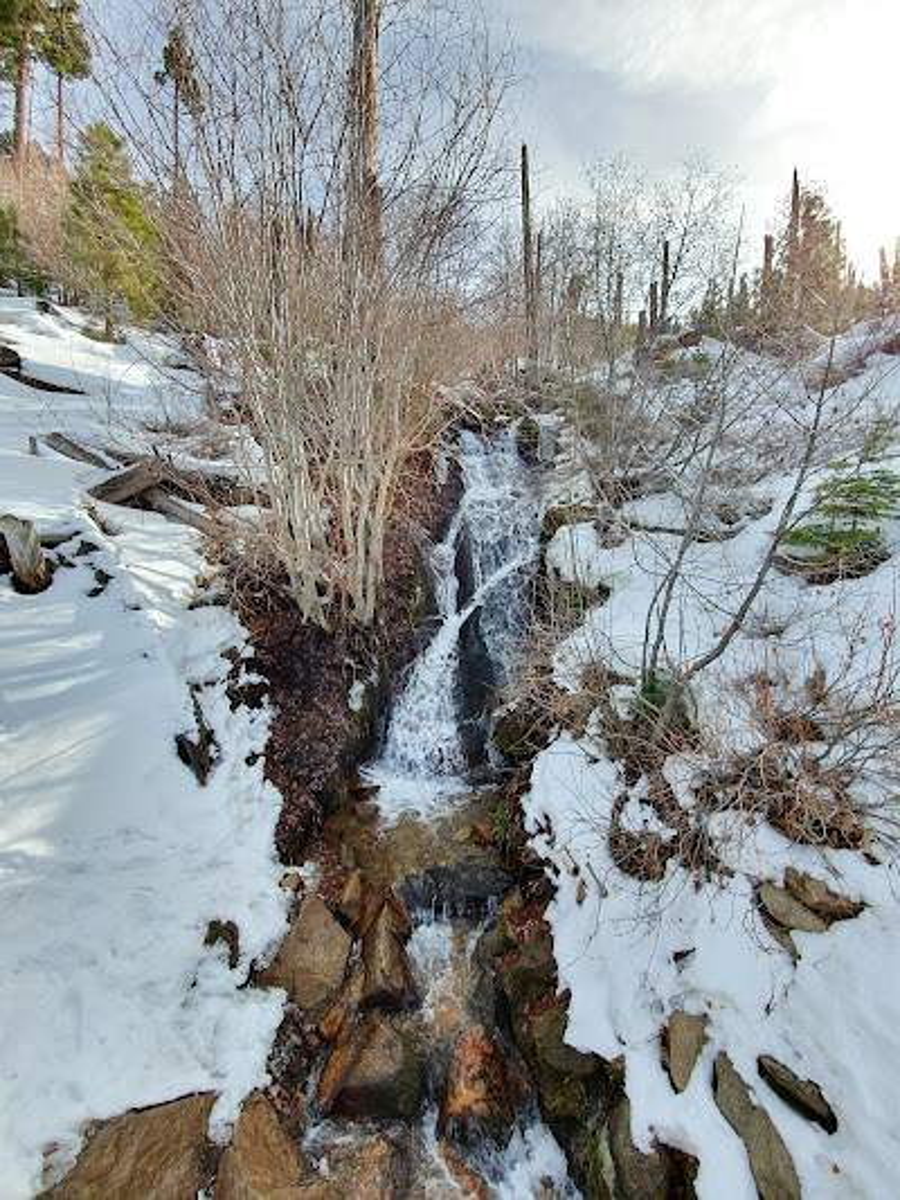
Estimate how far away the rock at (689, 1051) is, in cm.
273.2
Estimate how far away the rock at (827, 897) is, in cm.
282.2
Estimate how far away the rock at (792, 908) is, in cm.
285.4
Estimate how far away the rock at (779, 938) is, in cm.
280.2
